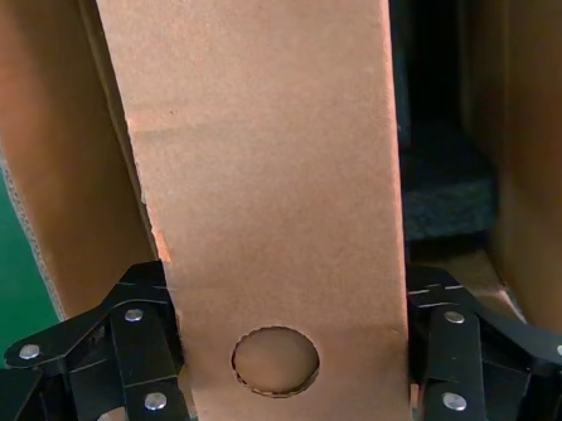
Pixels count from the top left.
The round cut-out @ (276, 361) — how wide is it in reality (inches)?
0.9 in.
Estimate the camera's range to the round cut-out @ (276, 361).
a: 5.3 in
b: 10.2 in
a: 5.3 in
